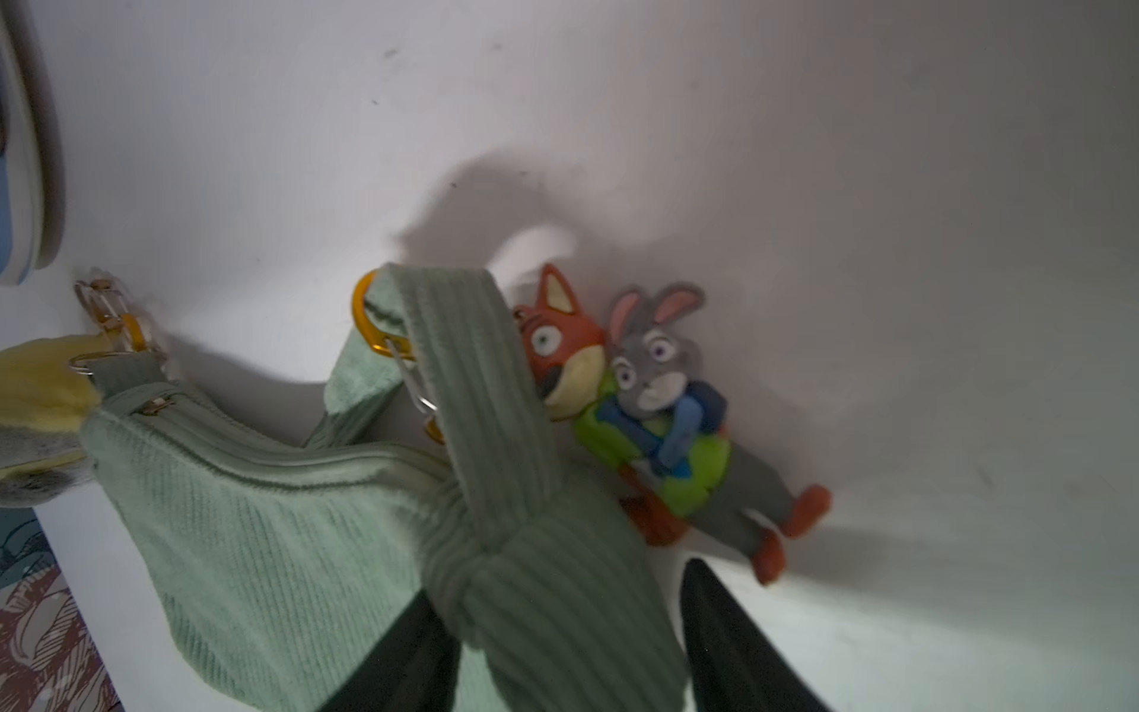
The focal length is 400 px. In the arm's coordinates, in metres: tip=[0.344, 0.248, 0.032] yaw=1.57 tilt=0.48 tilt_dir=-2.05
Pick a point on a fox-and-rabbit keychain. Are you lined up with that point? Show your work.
Fox-and-rabbit keychain: at (619, 377)
Going straight down, the gripper lands at: (603, 527)
Gap right in the picture ≈ 0.006 m
Gap up in the picture ≈ 0.046 m
Picture right, in the arm's axes = (cos(yaw), sin(yaw)) = (cos(1.57), sin(1.57)) = (0.001, 1.000)
Picture up, in the arm's axes = (-sin(yaw), cos(yaw)) = (-1.000, 0.001)
Move = gap right * picture right + gap up * picture up = 0.006 * (0.001, 1.000) + 0.046 * (-1.000, 0.001) = (-0.046, 0.006) m
Target = tip + move = (0.344, 0.248) + (-0.046, 0.006) = (0.298, 0.254) m
Length of the move = sqrt((-0.046)^2 + 0.006^2) = 0.046 m
Lined up (within 0.02 m)? 0.046 >= 0.02, so no
